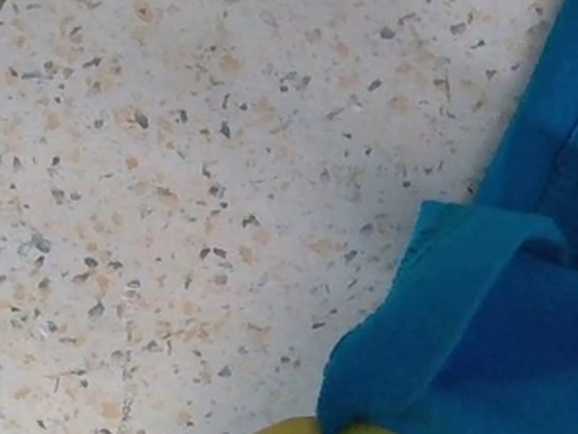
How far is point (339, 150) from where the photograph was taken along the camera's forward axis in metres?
0.16

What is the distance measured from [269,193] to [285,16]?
3.7cm

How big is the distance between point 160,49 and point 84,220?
0.04 metres

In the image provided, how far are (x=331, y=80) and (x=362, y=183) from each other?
0.02m

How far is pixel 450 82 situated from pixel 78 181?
82 millimetres

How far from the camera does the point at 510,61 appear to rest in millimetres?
166

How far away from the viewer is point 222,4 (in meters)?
0.15

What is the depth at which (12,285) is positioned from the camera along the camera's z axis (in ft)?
0.52

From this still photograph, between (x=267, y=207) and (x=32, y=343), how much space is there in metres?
0.06

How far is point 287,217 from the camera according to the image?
16.4 cm

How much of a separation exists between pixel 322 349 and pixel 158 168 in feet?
0.18

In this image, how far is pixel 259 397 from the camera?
0.17 m

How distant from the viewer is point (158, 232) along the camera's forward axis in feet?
0.53

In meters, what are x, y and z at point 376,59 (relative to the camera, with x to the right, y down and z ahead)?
(0.019, -0.034, 0.161)

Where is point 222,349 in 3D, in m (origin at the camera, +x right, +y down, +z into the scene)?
(-0.014, 0.029, 0.166)

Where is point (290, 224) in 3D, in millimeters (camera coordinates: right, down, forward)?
(1, 2, 164)

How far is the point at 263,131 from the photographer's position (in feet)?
0.52

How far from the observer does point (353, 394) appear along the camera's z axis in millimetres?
99
